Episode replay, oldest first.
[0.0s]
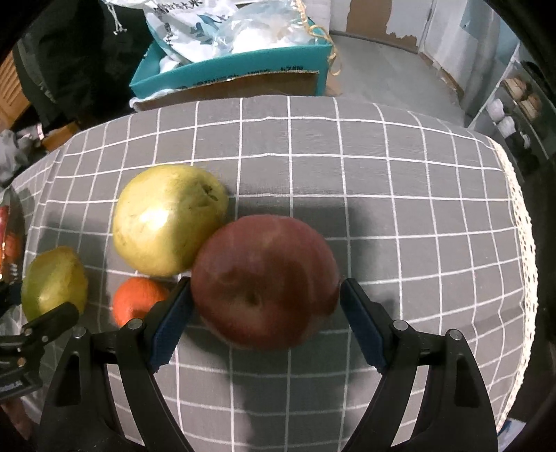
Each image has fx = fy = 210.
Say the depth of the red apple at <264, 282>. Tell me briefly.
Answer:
Close to 3 in.
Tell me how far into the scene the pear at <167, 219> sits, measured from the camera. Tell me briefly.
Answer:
I'd say 4 in.
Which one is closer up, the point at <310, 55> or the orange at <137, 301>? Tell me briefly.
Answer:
The orange at <137, 301>, I think.
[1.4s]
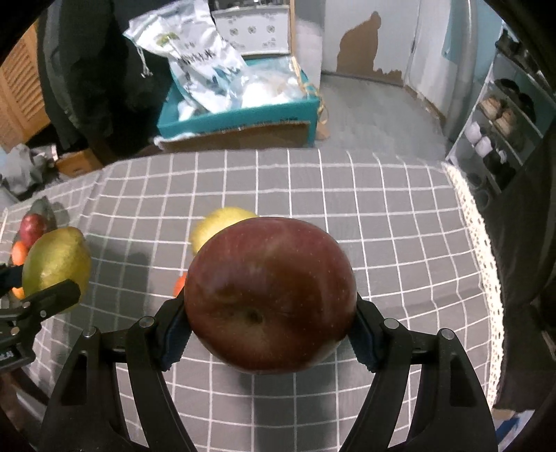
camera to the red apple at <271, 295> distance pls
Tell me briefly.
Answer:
Its depth is about 3 in.
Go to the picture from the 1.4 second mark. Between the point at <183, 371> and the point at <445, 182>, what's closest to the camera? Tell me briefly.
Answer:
The point at <183, 371> is closest.
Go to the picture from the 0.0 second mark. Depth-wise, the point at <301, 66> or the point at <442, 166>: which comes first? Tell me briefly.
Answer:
The point at <442, 166>.
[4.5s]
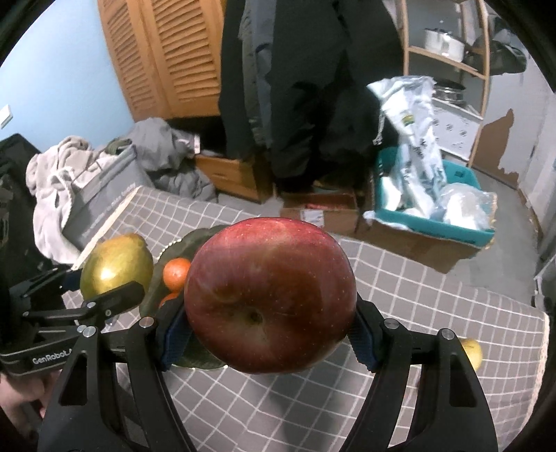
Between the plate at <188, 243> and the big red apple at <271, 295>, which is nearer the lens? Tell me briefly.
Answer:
the big red apple
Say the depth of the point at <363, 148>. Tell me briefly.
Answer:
I'd estimate 20 in.
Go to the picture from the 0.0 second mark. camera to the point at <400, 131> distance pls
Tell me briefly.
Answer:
It's about 6 in away.
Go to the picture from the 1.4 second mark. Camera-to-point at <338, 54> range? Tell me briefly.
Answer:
About 42 in from the camera.
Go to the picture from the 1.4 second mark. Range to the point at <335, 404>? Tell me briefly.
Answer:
Looks like 6 in.
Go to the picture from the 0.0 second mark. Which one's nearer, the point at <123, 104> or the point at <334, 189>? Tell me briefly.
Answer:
The point at <334, 189> sits closer.
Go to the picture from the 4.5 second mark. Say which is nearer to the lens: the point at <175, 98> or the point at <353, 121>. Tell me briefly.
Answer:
The point at <353, 121> is closer.
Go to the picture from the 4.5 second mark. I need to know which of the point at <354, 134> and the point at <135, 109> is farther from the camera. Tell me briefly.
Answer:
That's the point at <135, 109>.
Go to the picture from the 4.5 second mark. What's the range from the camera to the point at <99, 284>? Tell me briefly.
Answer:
It's about 5 in away.
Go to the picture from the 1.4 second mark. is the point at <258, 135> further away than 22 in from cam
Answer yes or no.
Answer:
No.
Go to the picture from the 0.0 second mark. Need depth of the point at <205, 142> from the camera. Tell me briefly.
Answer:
That's 7 in.
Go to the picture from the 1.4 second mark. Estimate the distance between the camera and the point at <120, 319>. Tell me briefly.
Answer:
It's about 7 in away.
